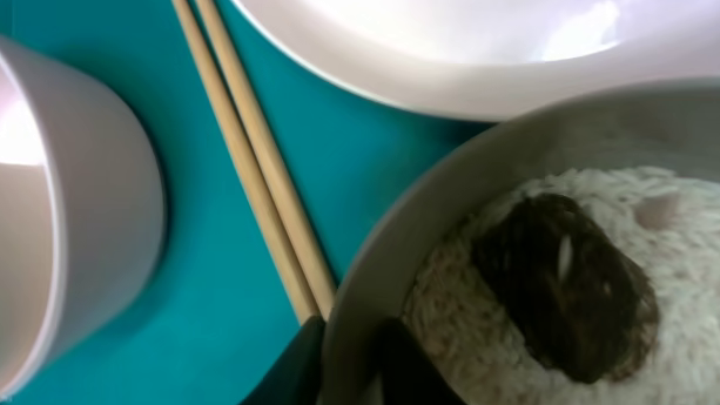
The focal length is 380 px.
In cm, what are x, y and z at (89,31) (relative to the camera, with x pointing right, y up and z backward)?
(-10.7, 6.8, -14.7)

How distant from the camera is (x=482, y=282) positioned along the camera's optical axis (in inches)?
4.34

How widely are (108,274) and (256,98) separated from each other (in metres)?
0.07

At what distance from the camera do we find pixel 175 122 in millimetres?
139

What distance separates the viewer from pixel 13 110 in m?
0.15

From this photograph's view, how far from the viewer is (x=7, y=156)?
152 millimetres

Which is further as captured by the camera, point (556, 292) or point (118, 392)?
point (118, 392)

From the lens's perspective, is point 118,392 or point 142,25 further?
point 118,392

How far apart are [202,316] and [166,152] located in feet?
0.21

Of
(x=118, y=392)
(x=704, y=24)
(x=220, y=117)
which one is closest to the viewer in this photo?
(x=704, y=24)

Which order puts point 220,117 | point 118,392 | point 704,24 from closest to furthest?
point 704,24 < point 220,117 < point 118,392

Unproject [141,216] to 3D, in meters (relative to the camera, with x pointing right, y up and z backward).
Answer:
(-0.072, -0.005, -0.124)

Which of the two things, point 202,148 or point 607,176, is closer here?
point 607,176

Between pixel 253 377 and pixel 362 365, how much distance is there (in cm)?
6.7

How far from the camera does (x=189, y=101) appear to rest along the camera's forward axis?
136 millimetres

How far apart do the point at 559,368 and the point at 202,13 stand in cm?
15.6

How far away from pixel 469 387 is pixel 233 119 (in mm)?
112

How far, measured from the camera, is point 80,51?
0.15 metres

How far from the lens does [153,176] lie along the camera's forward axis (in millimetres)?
133

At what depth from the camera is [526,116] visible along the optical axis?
92 millimetres

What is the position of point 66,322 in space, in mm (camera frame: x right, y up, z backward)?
(-78, -32, -99)

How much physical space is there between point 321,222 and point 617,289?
8.6 centimetres

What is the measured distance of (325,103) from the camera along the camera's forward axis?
12.2 cm
